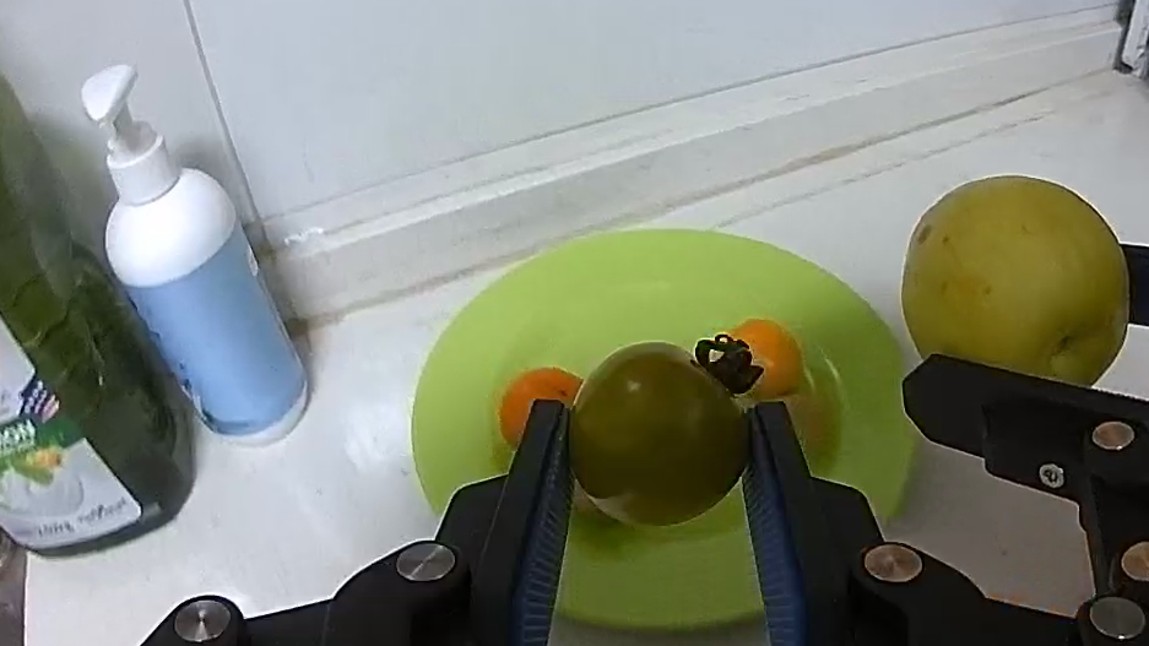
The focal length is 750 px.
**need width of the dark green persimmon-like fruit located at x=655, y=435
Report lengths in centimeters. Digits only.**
2.7

